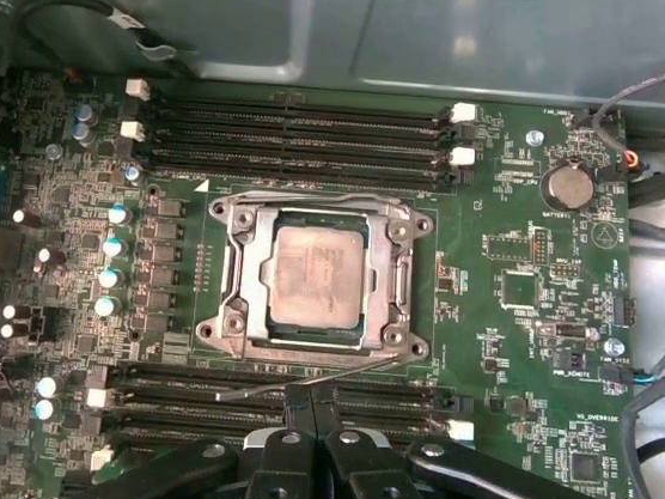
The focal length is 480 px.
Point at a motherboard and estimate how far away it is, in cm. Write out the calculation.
Position in the image: (227, 236)
Edges: (1, 288), (627, 288)
Size in pixels = 627 − 1 = 626 px
True size ≈ 28.5 cm
Depth = focal length × true size / size in pixels = 480 × 28.5 / 626 = 21.9 cm
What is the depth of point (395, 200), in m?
0.21
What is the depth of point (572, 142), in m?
0.23
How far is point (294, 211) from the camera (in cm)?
21.5
